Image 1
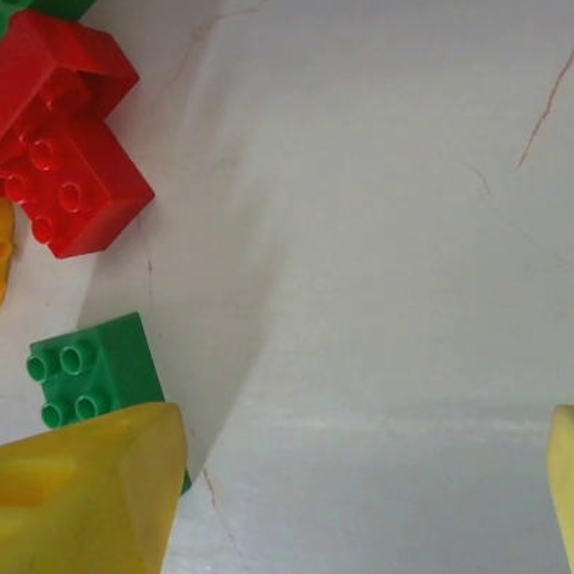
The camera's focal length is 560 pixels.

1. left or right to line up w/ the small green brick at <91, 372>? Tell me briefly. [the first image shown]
Left for the small green brick at <91, 372>.
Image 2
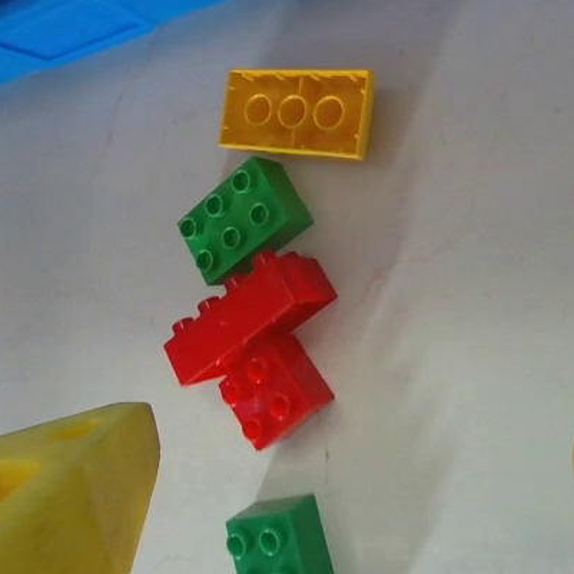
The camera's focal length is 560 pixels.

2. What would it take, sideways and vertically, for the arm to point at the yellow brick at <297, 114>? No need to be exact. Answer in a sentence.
Jog 27 mm to the left and 15 mm up.
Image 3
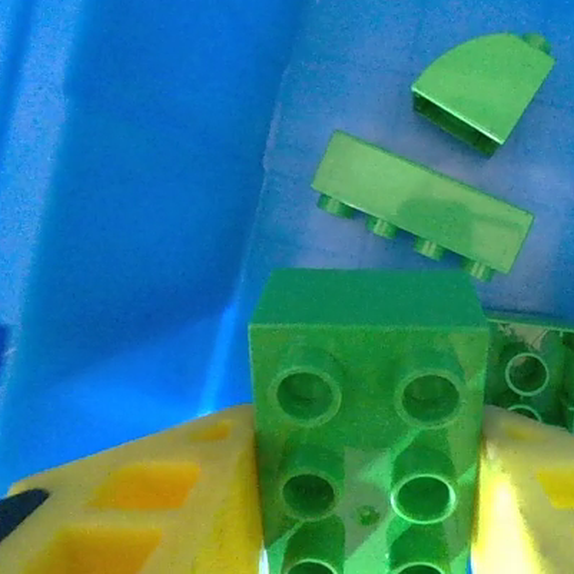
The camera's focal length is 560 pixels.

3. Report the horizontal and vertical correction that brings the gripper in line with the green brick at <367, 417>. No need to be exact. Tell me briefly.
About 0 mm to the left and 12 mm up.
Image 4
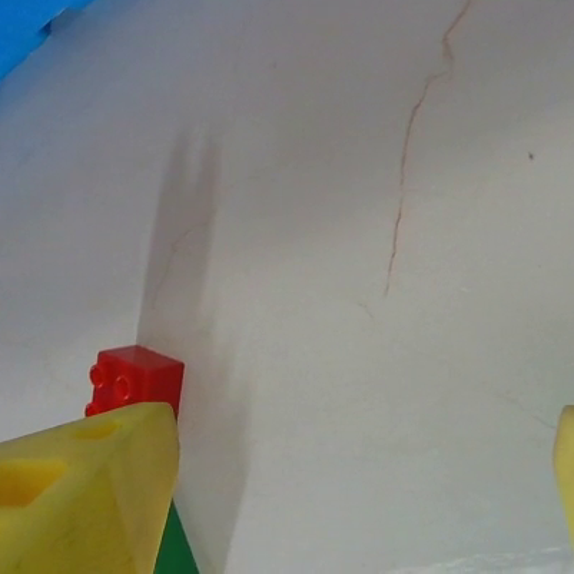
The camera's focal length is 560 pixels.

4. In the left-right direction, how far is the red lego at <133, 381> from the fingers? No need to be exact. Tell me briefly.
91 mm to the left or so.
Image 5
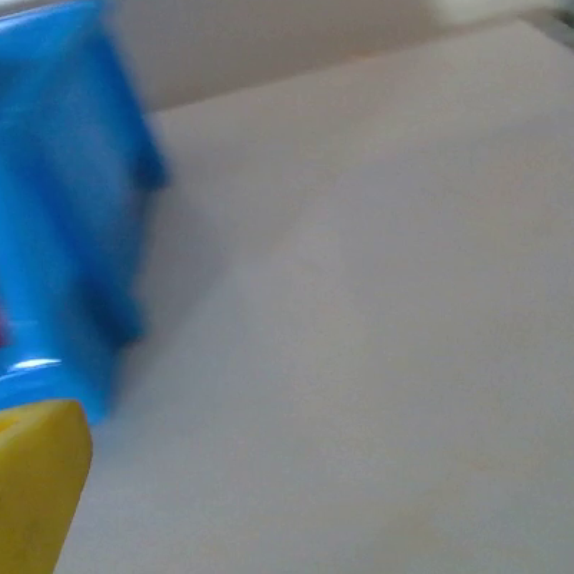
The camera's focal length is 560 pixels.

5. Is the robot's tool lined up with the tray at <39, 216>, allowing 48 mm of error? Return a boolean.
False
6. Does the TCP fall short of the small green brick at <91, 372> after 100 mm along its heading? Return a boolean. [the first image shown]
False
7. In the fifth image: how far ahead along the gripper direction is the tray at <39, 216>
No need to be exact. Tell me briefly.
Around 109 mm forward.
